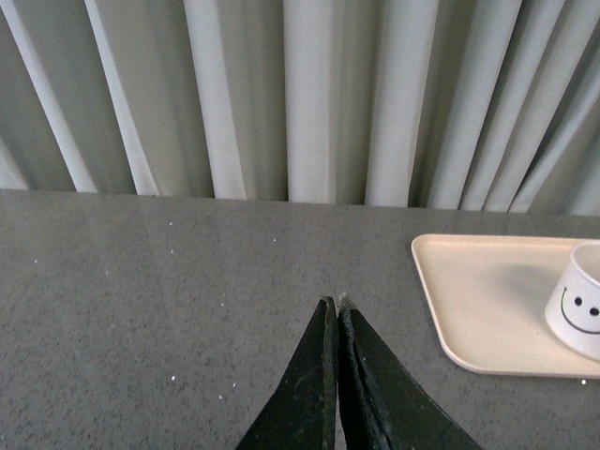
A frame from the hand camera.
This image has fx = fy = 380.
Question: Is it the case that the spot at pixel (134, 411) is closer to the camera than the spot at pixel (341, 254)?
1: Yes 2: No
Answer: 1

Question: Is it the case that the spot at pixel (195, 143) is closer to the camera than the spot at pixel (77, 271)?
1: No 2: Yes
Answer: 1

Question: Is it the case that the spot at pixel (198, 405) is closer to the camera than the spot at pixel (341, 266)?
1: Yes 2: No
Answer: 1

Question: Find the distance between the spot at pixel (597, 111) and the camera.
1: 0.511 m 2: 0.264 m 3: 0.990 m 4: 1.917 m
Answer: 1

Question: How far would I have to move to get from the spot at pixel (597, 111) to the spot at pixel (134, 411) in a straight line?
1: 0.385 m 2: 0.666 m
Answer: 2

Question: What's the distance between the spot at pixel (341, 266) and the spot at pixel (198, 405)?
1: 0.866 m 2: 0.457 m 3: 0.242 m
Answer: 3

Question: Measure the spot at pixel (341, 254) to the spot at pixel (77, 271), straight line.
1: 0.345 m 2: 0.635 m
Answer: 1

